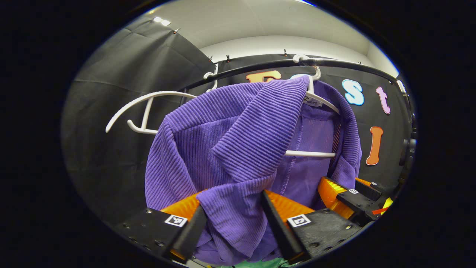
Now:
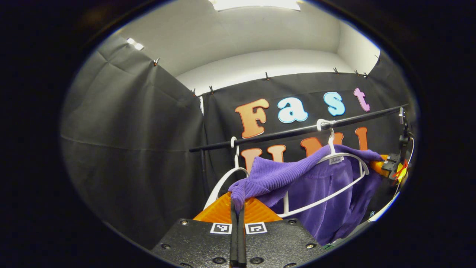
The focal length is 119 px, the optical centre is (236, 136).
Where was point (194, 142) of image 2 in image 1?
hidden
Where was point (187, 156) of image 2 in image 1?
hidden
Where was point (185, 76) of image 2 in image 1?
[208, 48]
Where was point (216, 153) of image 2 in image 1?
hidden
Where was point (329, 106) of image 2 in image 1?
[347, 93]
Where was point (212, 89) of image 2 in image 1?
[228, 58]
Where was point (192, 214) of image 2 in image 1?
hidden
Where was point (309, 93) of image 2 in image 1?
[327, 75]
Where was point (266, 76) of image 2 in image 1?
[284, 52]
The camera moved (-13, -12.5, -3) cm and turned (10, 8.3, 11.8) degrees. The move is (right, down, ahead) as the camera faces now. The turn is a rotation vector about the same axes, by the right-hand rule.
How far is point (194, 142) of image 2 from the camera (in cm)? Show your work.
Match in image 1: hidden, so can't triangulate
Depth ≈ 78.0 cm
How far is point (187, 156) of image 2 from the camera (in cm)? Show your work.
Match in image 1: hidden, so can't triangulate
Depth ≈ 66.4 cm
